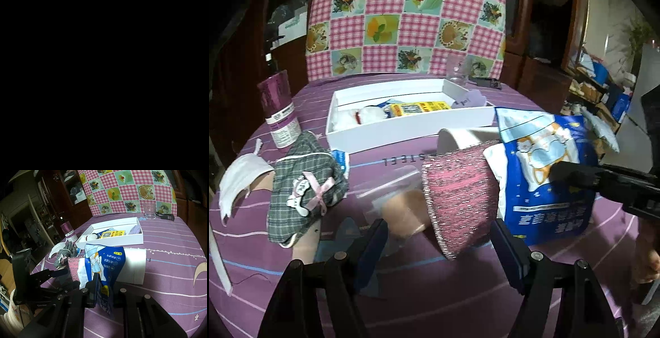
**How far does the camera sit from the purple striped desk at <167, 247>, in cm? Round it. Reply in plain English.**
Roughly 19 centimeters.

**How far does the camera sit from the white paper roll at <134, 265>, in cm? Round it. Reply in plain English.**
Roughly 13 centimeters.

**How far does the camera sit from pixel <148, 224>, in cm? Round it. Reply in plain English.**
Roughly 34 centimeters.

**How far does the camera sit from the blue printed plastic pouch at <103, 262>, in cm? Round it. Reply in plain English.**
Roughly 11 centimeters.

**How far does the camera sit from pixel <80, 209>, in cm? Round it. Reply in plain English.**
Roughly 79 centimeters.

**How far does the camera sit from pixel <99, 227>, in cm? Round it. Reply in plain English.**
Roughly 46 centimeters.

